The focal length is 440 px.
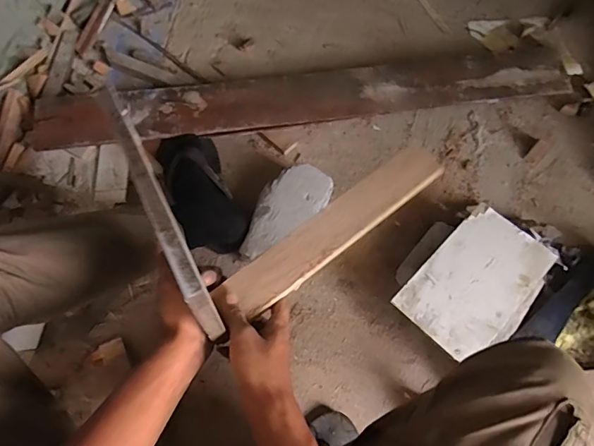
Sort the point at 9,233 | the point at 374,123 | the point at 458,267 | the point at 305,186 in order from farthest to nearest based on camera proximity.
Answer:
1. the point at 374,123
2. the point at 305,186
3. the point at 458,267
4. the point at 9,233

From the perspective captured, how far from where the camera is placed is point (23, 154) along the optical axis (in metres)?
0.841

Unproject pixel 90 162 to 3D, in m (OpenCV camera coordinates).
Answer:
(-0.401, -0.117, 0.862)

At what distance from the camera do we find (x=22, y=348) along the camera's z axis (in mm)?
711

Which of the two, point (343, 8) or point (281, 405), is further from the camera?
point (343, 8)

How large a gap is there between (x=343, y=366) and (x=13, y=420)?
1.556 feet

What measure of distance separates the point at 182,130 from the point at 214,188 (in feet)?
0.473

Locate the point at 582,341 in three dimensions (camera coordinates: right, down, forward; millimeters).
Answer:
(475, 197, 739)

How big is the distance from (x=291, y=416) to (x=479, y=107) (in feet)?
2.571

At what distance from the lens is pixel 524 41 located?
3.300 ft

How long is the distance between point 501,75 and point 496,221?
356 mm

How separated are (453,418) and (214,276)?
0.914 ft

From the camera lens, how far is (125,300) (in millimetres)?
773

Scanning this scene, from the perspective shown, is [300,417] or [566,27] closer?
[300,417]

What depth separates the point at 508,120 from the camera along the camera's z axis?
36.36 inches

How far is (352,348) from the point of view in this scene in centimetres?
74.6

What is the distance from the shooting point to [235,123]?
0.854 m

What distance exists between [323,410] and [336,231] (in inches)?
13.43

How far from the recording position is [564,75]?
92.1 centimetres

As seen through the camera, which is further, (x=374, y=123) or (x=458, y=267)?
(x=374, y=123)

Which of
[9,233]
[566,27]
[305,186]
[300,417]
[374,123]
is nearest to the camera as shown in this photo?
[300,417]

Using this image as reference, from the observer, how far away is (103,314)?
0.760m

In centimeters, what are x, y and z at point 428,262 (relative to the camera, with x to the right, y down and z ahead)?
(21.4, 6.4, 72.3)
